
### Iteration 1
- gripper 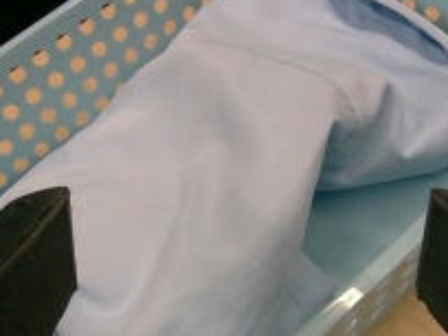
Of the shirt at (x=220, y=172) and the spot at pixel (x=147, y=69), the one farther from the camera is the spot at pixel (x=147, y=69).

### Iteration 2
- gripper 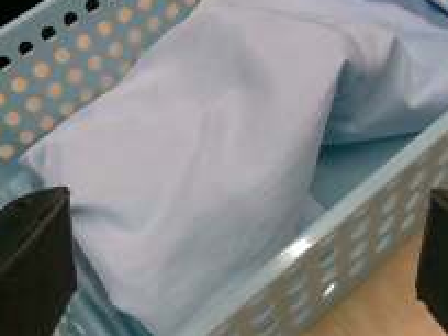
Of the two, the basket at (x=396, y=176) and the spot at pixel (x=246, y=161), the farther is the spot at pixel (x=246, y=161).

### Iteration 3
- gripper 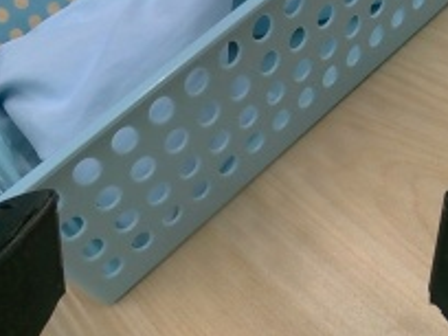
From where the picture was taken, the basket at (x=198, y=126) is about 17cm away.

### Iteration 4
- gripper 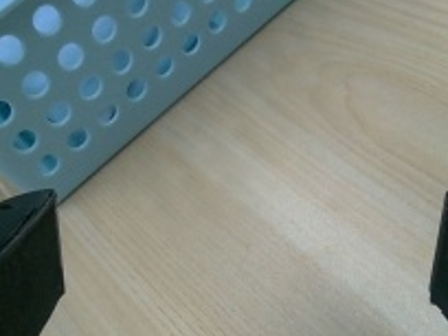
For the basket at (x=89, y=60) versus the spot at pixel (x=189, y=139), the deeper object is the spot at pixel (x=189, y=139).
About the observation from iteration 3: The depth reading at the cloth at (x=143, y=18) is 19cm.
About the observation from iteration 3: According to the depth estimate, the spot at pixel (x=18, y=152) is 25cm from the camera.
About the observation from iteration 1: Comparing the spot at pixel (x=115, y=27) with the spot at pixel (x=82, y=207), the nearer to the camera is the spot at pixel (x=82, y=207).
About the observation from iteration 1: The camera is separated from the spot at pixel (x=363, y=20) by 28cm.
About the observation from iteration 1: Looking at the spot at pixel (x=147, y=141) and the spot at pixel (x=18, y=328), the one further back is the spot at pixel (x=147, y=141).
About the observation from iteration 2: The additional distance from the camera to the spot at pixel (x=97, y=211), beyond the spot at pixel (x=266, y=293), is 4cm.
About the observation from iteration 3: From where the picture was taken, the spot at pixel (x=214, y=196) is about 20cm away.
